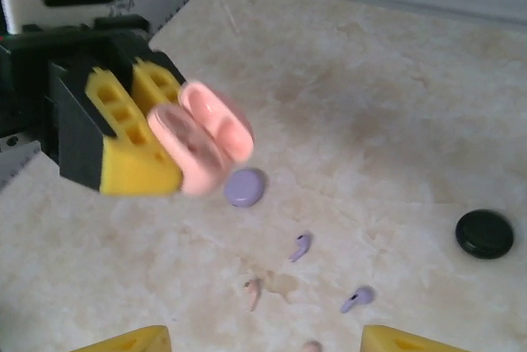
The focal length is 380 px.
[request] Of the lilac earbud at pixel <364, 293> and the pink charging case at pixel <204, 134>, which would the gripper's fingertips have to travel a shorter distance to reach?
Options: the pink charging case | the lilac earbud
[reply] the pink charging case
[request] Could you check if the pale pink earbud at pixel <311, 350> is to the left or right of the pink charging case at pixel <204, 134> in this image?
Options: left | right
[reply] right
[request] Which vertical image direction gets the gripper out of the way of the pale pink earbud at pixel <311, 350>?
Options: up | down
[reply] up
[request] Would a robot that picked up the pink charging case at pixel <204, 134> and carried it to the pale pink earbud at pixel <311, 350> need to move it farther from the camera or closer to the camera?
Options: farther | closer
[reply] farther
